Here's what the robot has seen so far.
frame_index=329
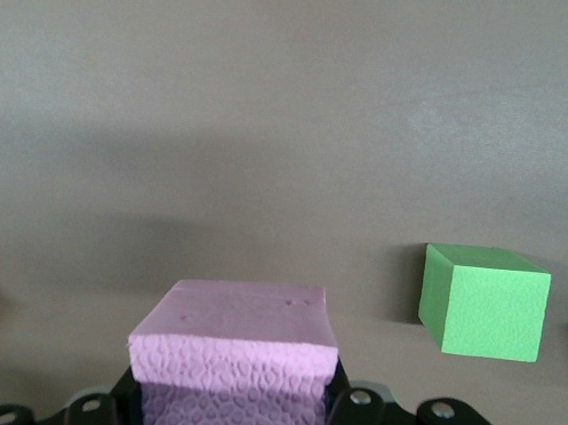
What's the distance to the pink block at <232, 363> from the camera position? Roughly 125 millimetres
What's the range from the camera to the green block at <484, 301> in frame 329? Roughly 291 millimetres
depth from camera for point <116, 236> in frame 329 Roughly 359 millimetres
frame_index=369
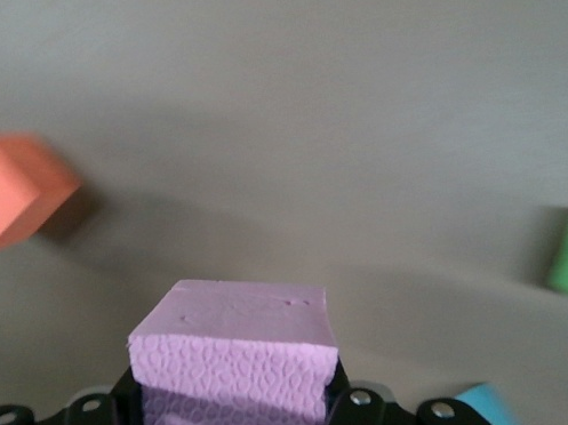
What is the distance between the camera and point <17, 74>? Roughly 339 millimetres
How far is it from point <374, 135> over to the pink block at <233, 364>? Roughly 243 millimetres
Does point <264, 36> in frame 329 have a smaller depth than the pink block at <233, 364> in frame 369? No
